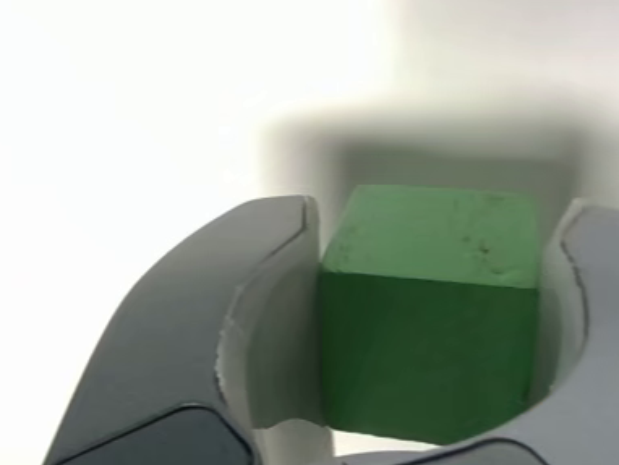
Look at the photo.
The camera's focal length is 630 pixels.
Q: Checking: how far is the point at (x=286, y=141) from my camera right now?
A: Approx. 6.9 inches.
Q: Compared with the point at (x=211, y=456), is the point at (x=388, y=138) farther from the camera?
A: Yes.
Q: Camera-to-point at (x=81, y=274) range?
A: Approx. 8.4 inches.
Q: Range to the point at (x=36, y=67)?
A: Approx. 6.9 inches.
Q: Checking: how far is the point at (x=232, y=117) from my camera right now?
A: Approx. 6.9 inches.
